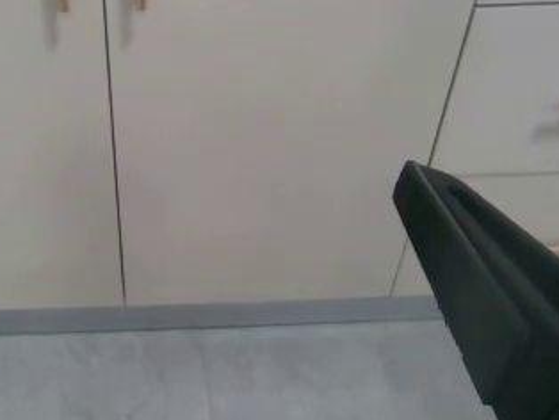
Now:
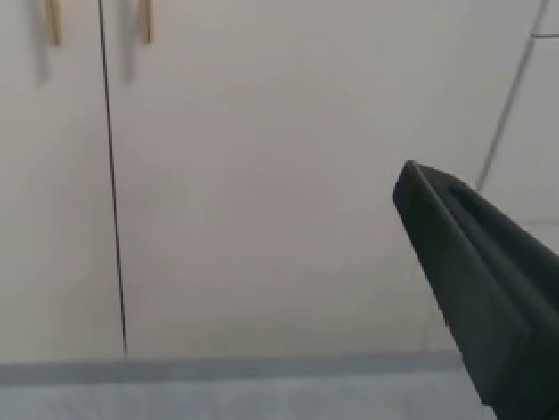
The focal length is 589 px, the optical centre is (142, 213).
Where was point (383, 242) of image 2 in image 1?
[352, 194]
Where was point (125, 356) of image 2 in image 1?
[124, 303]
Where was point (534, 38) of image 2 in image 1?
[476, 7]
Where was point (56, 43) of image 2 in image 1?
[64, 10]
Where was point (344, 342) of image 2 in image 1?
[320, 289]
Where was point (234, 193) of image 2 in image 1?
[219, 147]
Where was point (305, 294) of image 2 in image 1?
[284, 243]
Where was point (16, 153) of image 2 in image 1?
[29, 111]
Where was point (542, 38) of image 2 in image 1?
[482, 7]
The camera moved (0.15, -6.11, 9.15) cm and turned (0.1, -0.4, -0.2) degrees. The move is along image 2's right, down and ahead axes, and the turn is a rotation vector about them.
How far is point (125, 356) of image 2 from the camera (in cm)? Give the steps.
Match in image 1: (124, 303)
Lens distortion: small
With the camera's turn undone = (124, 303) rotated by (-0.1, 0.4, 0.2) degrees = (128, 304)
Shift in y = 304 - 356 = -52 px
Pixels from centre = 304 - 213 = 91 px
Depth = (focal length * move down - pixels from centre * move ahead) / shift = (589 * (-6.11) - 91 * 9.15) / (-52) = (-3598.79 - 832.65) / (-52) = -4431.44 / (-52) = 85.2 cm
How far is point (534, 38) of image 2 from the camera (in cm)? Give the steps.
Match in image 1: (476, 7)
Lens distortion: small
With the camera's turn undone = (476, 7) rotated by (-0.1, 0.4, 0.2) degrees = (482, 9)
Shift in x = 482 - 534 = -52 px
Pixels from centre = 482 - 142 = 340 px
Depth = (focal length * move right - pixels from centre * move ahead) / shift = (589 * 0.15 - 340 * 9.15) / (-52) = (88.35 - 3111) / (-52) = -3022.65 / (-52) = 58.1 cm
